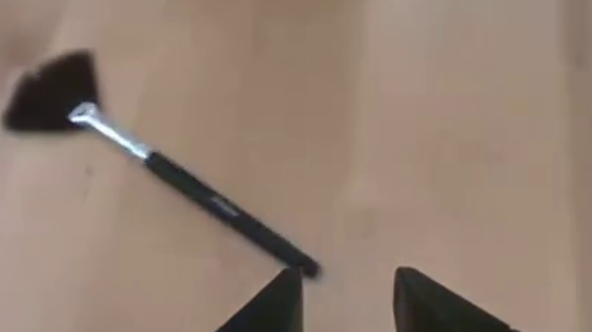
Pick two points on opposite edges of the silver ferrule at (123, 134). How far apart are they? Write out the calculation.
Physical span ≈ 3.4 cm
Endpoints: (75, 108), (152, 150)
Span in pixels = √((152 - 75)² + (150 - 108)²) = 88 px
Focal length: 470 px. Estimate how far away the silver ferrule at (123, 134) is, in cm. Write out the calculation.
Depth = focal length × physical span / span in pixels = 470 × 3.4 / 88 = 18.2 cm
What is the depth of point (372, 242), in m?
0.17
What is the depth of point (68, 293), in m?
0.16
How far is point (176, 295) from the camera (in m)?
0.16
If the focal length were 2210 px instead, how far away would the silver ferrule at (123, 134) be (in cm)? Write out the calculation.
Depth = focal length × physical span / span in pixels = 2210 × 3.4 / 88 = 85.4 cm
